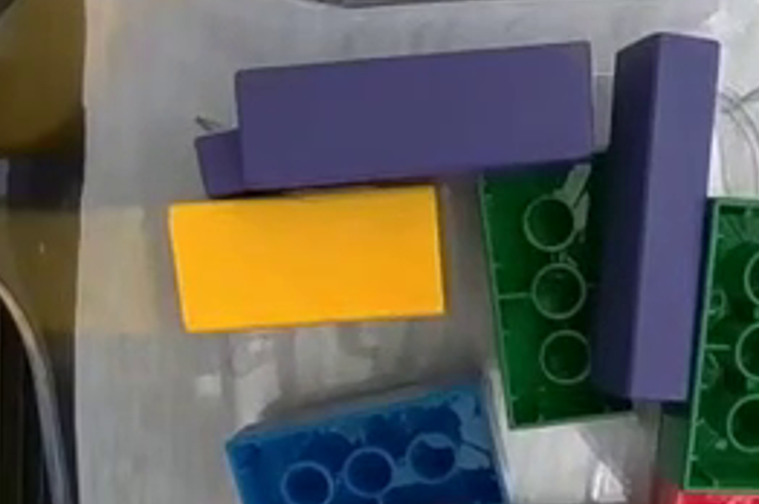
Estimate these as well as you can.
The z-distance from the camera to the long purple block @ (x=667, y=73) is 19.7 centimeters.
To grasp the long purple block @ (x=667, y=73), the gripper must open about 2.3 centimeters.
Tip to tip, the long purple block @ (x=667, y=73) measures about 7.6 centimeters.
